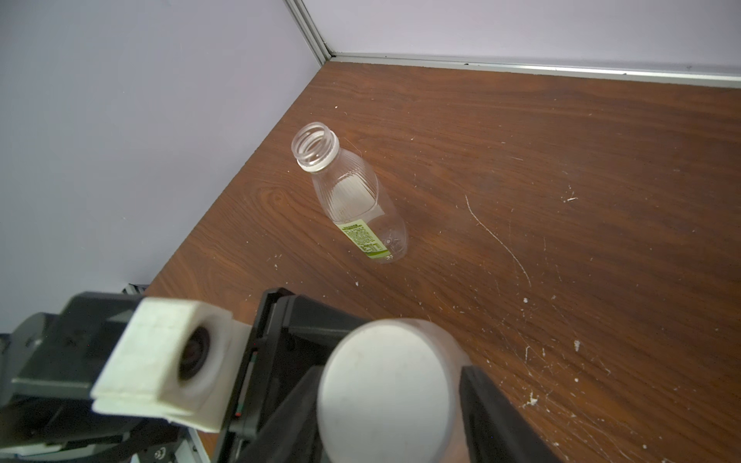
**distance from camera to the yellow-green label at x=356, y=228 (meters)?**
Its depth is about 0.286 m.

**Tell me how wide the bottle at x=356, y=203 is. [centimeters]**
6.4 cm or so.

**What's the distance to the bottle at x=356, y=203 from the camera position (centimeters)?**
It's about 26.5 cm away.

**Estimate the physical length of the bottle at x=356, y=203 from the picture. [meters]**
It's 0.192 m long.

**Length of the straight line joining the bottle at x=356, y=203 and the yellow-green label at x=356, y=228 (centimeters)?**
~3.2 cm

